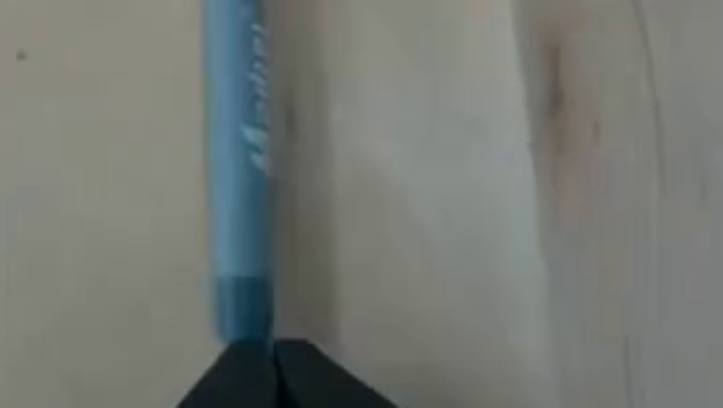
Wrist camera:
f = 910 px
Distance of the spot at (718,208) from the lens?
Relative to the camera, the spot at (718,208) sits at a depth of 125mm.
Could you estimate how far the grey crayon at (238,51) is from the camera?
Along the camera's viewing axis, the grey crayon at (238,51) is 122mm out.
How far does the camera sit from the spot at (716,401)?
From the look of it, the spot at (716,401) is 118mm from the camera.
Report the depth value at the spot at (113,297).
The spot at (113,297) lies at roughly 118mm from the camera.
